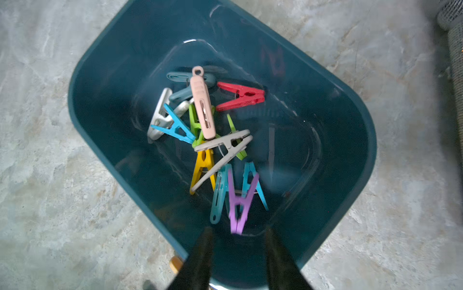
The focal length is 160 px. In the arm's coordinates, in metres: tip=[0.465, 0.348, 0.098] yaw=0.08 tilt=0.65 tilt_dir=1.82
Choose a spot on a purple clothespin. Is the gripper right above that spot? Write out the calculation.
Purple clothespin: at (239, 201)
Spot straight below the gripper: (243, 212)
Error right in the picture: about -0.004 m
Error up in the picture: about 0.009 m
Picture right, in the arm's axes = (cos(yaw), sin(yaw)) = (cos(0.08), sin(0.08)) = (0.997, 0.080)
Picture up, in the arm's axes = (-sin(yaw), cos(yaw)) = (-0.080, 0.997)
Move = error right * picture right + error up * picture up = -0.004 * (0.997, 0.080) + 0.009 * (-0.080, 0.997) = (-0.005, 0.009) m
Goal = tip + move = (0.465, 0.348) + (-0.005, 0.009) = (0.460, 0.357) m
Distance to move = sqrt((-0.005)^2 + 0.009^2) = 0.010 m
Lined up (within 0.02 m)? 0.010 < 0.02, so yes
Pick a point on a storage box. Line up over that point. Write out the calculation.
Storage box: at (105, 83)
Spot straight below the gripper: (243, 212)
Error right in the picture: about -0.152 m
Error up in the picture: about 0.125 m
Picture right, in the arm's axes = (cos(yaw), sin(yaw)) = (cos(0.08), sin(0.08)) = (0.997, 0.080)
Picture up, in the arm's axes = (-sin(yaw), cos(yaw)) = (-0.080, 0.997)
Move = error right * picture right + error up * picture up = -0.152 * (0.997, 0.080) + 0.125 * (-0.080, 0.997) = (-0.162, 0.112) m
Goal = tip + move = (0.465, 0.348) + (-0.162, 0.112) = (0.303, 0.460) m
Distance to move = sqrt((-0.162)^2 + 0.112^2) = 0.197 m
Lined up before the move (within 0.02 m)? 0.197 >= 0.02, so no
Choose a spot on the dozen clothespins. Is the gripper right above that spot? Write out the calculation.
Dozen clothespins: at (201, 108)
Spot straight below the gripper: (243, 212)
Error right in the picture: about -0.041 m
Error up in the picture: about 0.096 m
Picture right, in the arm's axes = (cos(yaw), sin(yaw)) = (cos(0.08), sin(0.08)) = (0.997, 0.080)
Picture up, in the arm's axes = (-sin(yaw), cos(yaw)) = (-0.080, 0.997)
Move = error right * picture right + error up * picture up = -0.041 * (0.997, 0.080) + 0.096 * (-0.080, 0.997) = (-0.049, 0.092) m
Goal = tip + move = (0.465, 0.348) + (-0.049, 0.092) = (0.416, 0.440) m
Distance to move = sqrt((-0.049)^2 + 0.092^2) = 0.104 m
Lined up (within 0.02 m)? 0.104 >= 0.02, so no
